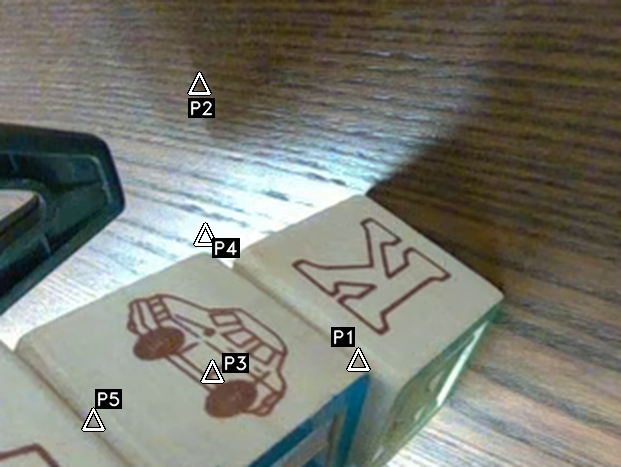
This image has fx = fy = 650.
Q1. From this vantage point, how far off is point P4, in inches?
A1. The camera is 5.9 inches from point P4.

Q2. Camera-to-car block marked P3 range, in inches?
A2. Roughly 3.1 inches.

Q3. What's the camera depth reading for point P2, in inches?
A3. I'd estimate 5.2 inches.

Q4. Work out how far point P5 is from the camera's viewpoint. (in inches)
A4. About 2.9 inches.

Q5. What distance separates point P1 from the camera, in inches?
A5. Roughly 3.4 inches from the viewpoint.

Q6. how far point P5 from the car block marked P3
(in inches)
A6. My estimate is 0.6 inches.

